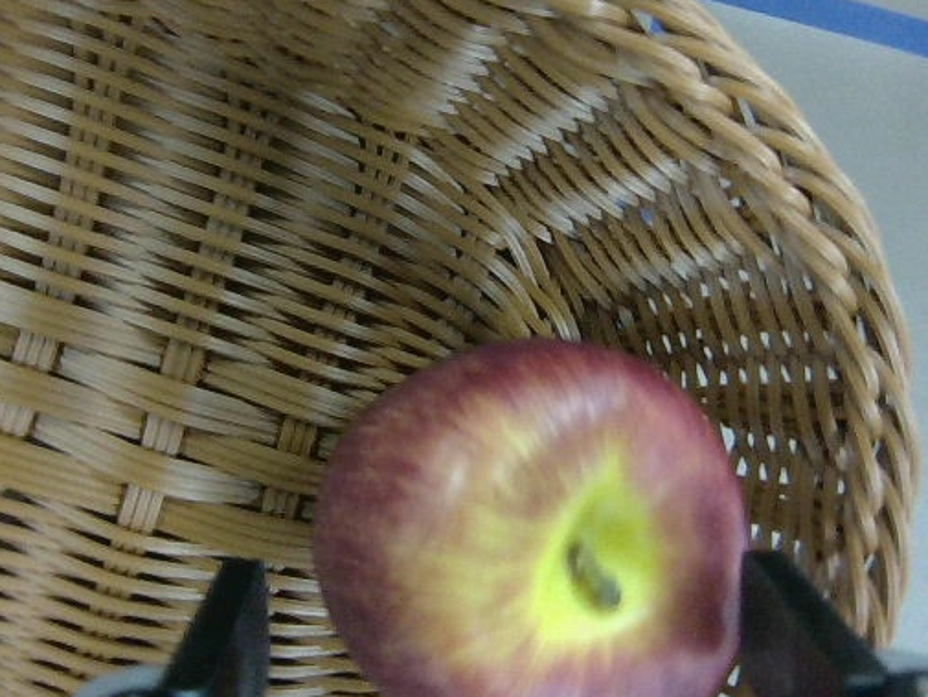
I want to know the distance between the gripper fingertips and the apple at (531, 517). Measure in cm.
1.5 cm
